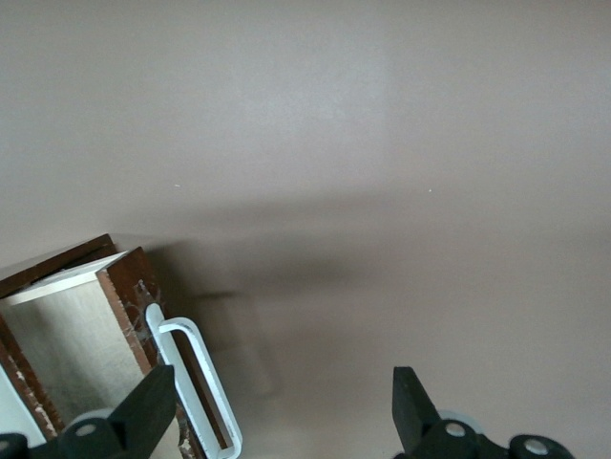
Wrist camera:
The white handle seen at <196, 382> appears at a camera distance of 39.1 cm.
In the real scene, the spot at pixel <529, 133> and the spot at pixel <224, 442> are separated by 52.8 cm, point to point.
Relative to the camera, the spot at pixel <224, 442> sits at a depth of 41.3 cm.
